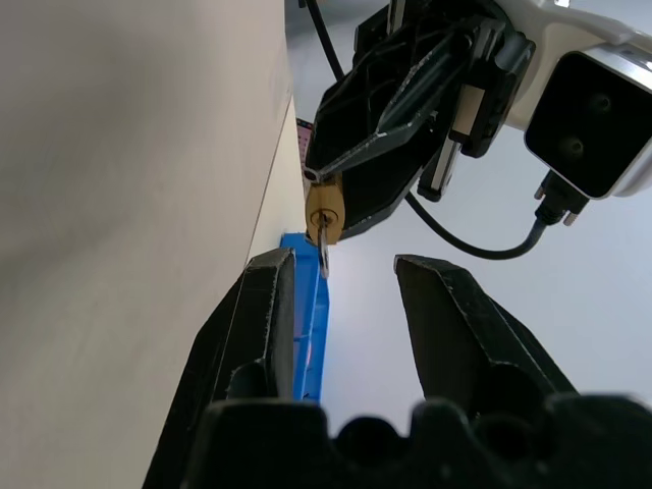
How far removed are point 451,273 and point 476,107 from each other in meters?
0.07

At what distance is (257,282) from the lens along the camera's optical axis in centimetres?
7.9

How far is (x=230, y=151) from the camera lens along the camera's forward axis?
1.115 ft

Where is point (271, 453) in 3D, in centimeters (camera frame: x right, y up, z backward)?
(-0.6, -2.7, -5.1)

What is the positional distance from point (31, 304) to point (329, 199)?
0.395 feet

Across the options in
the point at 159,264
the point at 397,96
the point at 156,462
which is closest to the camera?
the point at 156,462

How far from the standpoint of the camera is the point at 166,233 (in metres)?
0.24

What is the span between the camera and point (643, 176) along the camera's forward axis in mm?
132

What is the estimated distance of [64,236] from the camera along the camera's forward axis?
6.07 inches

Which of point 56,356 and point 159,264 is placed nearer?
point 56,356

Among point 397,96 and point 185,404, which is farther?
point 397,96

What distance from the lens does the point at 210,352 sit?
6.4 cm

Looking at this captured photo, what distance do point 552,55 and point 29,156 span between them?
179mm

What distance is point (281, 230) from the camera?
570 mm

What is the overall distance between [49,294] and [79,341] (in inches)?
1.25

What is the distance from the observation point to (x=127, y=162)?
0.19 m

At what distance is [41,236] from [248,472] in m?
0.13

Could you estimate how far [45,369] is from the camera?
0.512ft

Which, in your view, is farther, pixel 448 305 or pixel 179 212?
pixel 179 212

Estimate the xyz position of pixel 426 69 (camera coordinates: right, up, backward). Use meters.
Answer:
(0.028, 0.047, -0.107)

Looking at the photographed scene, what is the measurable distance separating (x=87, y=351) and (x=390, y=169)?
0.15m

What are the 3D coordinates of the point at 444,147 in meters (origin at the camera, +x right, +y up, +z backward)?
(0.046, 0.037, -0.149)

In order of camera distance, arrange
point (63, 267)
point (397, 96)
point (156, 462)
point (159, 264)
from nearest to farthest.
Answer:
point (156, 462), point (397, 96), point (63, 267), point (159, 264)
